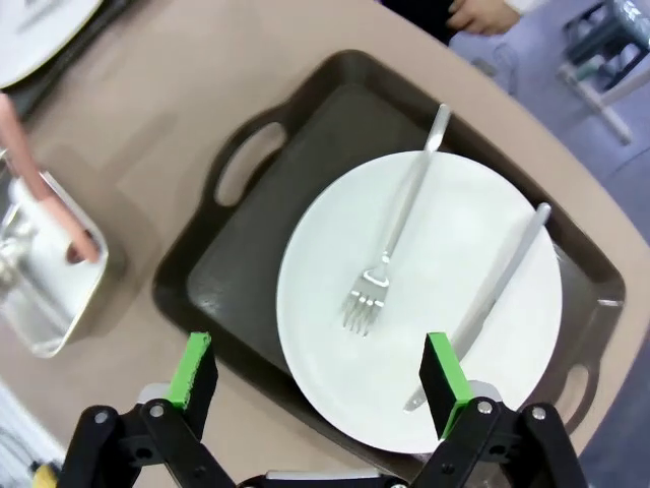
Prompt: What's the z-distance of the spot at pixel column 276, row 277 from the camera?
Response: Roughly 311 mm from the viewpoint.

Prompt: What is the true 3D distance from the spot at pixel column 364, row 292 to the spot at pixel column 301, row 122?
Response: The distance is about 162 mm.

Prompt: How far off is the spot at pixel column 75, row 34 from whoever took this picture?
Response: The camera is 301 mm from the spot at pixel column 75, row 34.

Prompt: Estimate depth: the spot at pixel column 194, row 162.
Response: Roughly 314 mm from the viewpoint.

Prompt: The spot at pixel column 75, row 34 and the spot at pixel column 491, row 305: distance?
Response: Around 531 mm, point to point.

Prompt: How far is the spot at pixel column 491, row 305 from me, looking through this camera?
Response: It's roughly 310 mm from the lens.

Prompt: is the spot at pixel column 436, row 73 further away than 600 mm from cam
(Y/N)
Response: N

